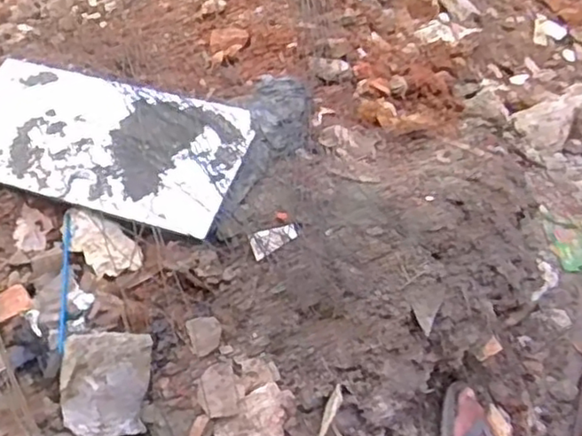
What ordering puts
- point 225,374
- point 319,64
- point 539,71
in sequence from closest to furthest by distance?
point 225,374
point 319,64
point 539,71

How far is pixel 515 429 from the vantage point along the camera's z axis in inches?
46.03

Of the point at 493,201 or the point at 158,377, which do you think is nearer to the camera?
the point at 158,377

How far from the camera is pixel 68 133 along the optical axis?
3.513ft

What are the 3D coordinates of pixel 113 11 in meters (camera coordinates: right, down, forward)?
(-0.363, -0.421, 1.345)

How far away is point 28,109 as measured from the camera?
1.110 metres

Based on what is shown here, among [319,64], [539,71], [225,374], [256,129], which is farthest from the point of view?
[539,71]

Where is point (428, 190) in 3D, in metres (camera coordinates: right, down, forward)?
(0.197, -0.040, 0.983)

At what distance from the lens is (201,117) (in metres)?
1.071

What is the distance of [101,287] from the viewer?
0.970 m

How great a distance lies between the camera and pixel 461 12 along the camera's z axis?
79.99 inches

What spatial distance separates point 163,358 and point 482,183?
1.814 feet

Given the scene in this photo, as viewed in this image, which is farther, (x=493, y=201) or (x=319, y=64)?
(x=319, y=64)

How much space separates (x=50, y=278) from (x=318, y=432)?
442mm

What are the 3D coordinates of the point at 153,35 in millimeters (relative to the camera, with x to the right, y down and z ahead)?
(-266, -351, 1275)

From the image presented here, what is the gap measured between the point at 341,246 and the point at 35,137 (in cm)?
53.1

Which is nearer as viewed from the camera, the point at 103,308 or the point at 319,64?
the point at 103,308

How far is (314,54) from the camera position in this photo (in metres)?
1.197

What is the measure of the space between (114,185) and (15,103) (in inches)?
11.24

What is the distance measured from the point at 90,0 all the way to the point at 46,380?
0.865 meters

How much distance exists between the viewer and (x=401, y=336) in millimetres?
947

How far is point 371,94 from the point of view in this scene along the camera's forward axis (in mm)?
1244

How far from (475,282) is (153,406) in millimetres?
505
